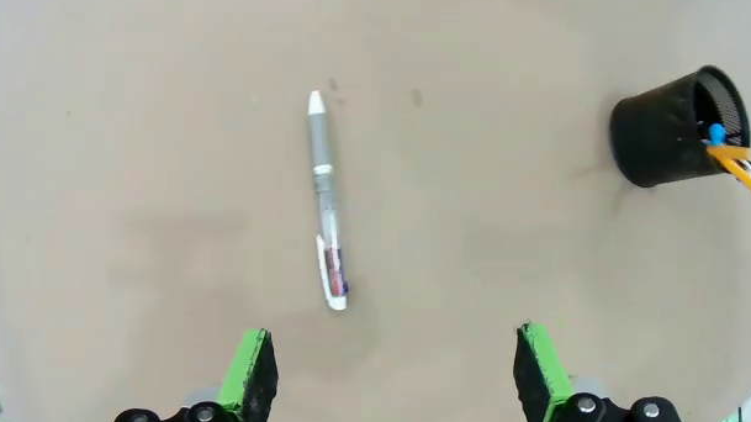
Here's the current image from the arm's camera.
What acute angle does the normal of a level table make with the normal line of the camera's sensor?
11 degrees

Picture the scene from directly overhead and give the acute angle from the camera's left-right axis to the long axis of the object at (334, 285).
83 degrees

